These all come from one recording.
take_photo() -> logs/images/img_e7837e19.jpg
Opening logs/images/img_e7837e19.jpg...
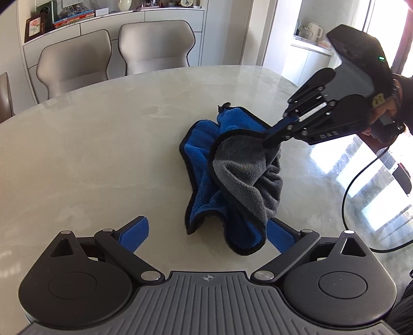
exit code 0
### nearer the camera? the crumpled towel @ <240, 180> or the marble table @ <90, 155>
The crumpled towel

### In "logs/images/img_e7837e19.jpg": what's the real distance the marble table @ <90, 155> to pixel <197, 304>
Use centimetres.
Around 31.6 cm

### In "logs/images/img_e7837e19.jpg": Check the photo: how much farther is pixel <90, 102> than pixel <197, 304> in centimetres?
Around 34.7 cm

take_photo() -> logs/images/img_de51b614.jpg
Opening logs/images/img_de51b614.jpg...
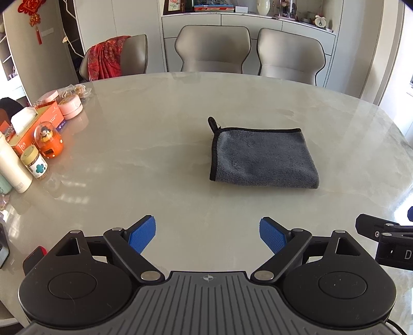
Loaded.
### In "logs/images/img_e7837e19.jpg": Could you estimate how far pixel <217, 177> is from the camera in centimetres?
Around 21.6 cm

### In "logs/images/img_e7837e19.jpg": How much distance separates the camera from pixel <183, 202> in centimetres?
Around 24.8 cm

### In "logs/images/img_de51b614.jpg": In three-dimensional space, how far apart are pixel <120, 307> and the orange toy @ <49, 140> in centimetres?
Around 49.1 cm

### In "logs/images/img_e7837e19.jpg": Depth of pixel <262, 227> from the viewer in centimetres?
Around 18.5 cm

